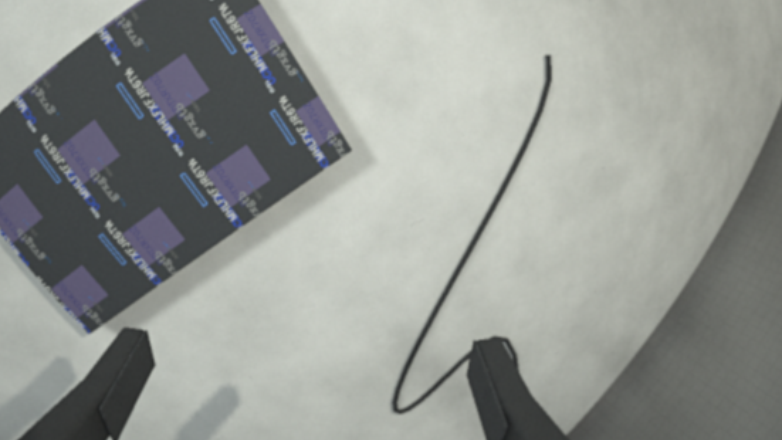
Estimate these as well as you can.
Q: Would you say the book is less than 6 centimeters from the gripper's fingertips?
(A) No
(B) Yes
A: (A) No
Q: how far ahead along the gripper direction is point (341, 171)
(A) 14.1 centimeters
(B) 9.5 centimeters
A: (A) 14.1 centimeters
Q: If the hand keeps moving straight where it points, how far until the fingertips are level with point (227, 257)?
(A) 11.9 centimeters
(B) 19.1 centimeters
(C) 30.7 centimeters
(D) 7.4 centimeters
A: (A) 11.9 centimeters
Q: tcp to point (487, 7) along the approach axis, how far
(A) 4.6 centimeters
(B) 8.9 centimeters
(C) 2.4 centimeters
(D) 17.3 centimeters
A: (D) 17.3 centimeters
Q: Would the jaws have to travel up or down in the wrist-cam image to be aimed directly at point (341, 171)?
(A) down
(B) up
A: (B) up
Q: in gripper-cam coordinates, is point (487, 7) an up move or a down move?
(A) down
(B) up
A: (B) up
